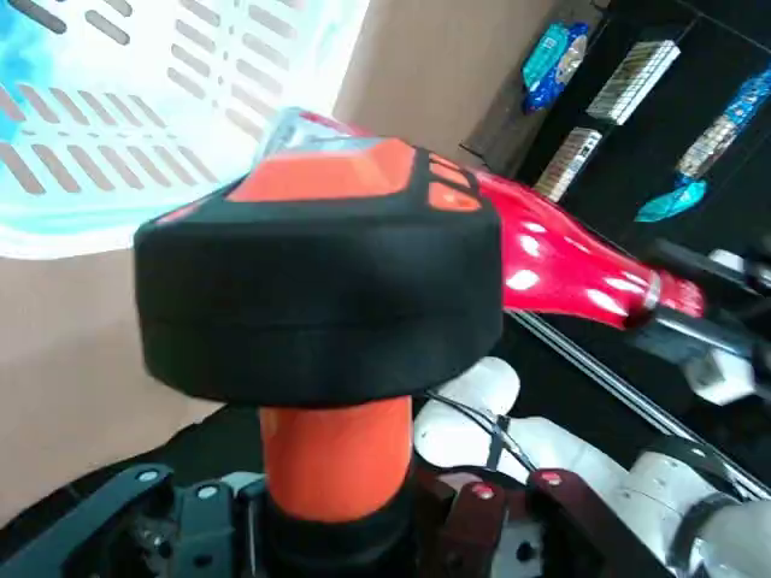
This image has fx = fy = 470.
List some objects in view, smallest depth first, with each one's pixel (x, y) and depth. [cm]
1. white plastic basket: [116, 114]; 35.8 cm
2. blue snack package: [558, 54]; 92.0 cm

